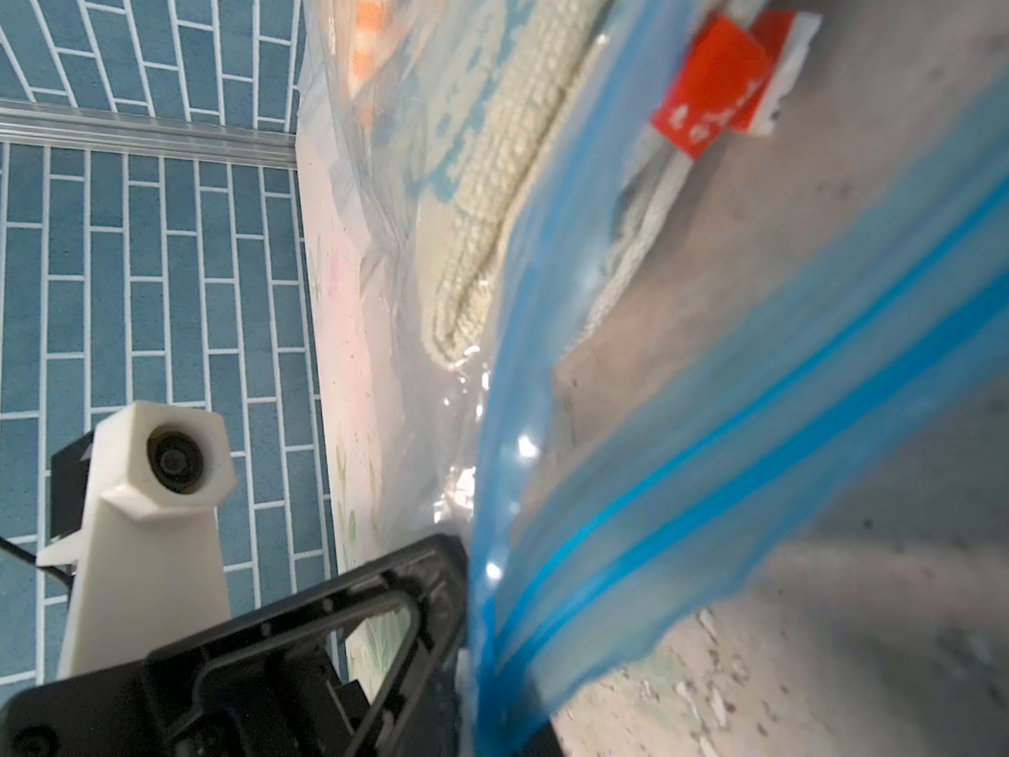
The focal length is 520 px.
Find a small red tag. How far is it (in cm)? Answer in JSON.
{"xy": [727, 67], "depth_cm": 7.7}
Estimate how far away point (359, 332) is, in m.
0.405
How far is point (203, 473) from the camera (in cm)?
16.7
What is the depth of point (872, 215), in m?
0.075
